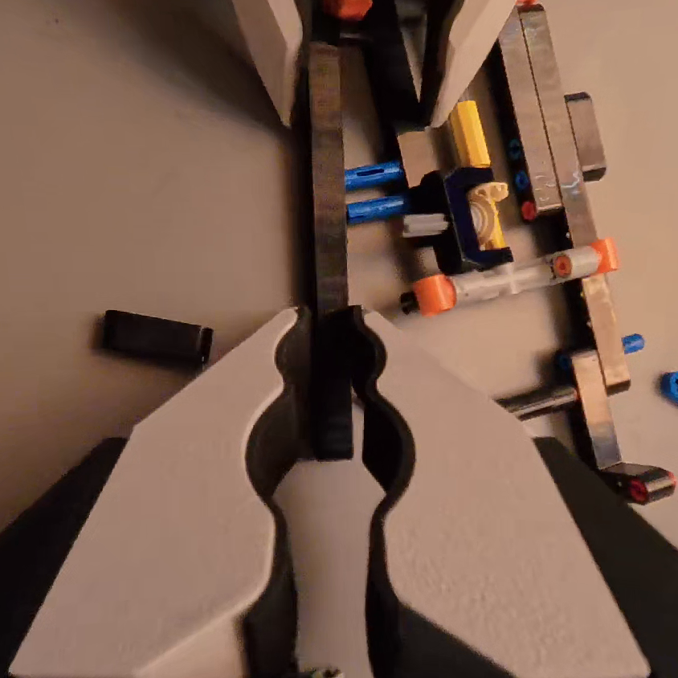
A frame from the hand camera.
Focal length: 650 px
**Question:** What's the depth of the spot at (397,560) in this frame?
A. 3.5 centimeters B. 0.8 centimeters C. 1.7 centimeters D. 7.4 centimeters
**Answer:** D. 7.4 centimeters

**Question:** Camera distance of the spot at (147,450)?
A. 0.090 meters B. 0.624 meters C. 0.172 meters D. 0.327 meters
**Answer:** A. 0.090 meters

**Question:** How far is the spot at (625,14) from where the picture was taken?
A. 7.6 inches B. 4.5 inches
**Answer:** A. 7.6 inches

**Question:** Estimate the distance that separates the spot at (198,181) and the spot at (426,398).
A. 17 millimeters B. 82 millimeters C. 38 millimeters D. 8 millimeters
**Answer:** B. 82 millimeters

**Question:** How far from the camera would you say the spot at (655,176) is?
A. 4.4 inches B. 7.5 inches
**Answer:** B. 7.5 inches

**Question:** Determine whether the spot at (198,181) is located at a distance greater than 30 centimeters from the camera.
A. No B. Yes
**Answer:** A. No

